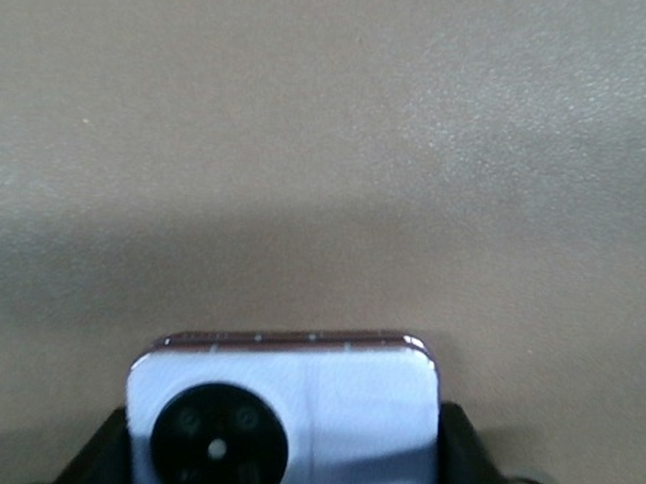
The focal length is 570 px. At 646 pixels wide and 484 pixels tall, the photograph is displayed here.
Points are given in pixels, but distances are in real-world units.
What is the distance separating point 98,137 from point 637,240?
13.6cm

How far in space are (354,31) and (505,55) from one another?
0.038m

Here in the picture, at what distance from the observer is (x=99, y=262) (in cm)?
14.1

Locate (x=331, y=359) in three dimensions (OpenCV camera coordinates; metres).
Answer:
(0.002, 0.026, 0.128)

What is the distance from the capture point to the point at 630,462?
14.3 centimetres

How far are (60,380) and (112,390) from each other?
1.4 cm

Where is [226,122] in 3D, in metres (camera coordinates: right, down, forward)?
(-0.024, -0.030, 0.138)

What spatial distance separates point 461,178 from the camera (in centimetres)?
13.8

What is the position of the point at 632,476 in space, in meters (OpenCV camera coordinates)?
(0.078, 0.059, 0.143)

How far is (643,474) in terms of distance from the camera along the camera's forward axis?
14.3 centimetres

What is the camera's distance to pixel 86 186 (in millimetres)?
140

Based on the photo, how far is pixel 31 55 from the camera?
13.7cm

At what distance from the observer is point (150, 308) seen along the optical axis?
0.465 feet

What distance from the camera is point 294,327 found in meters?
0.141

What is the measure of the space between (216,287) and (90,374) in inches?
1.53

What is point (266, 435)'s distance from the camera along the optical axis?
5.03 inches

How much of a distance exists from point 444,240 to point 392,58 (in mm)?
46

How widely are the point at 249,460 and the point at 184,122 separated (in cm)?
8.1
